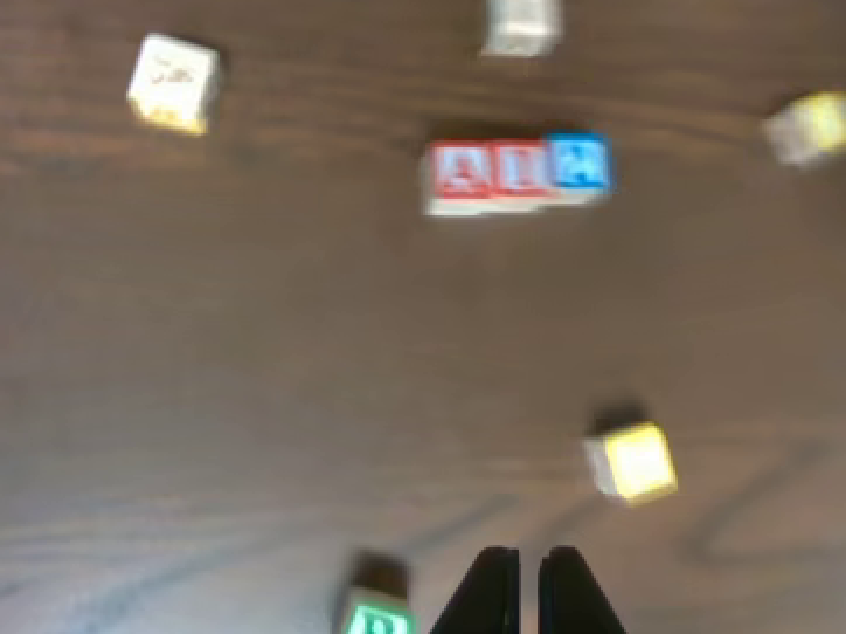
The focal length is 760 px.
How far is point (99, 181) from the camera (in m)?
0.357
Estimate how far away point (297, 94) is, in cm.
39.1
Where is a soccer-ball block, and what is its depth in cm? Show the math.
Position in the image: (812, 129)
Endpoints: (803, 100), (824, 159)
Apparent size = sqrt((824 - 803)^2 + (159 - 100)^2) = 63 px
Physical size: about 4.0 cm
Depth = focal length * physical size / apparent size = 760 * 4.0 / 63 = 48.3 cm
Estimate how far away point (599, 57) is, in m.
0.446
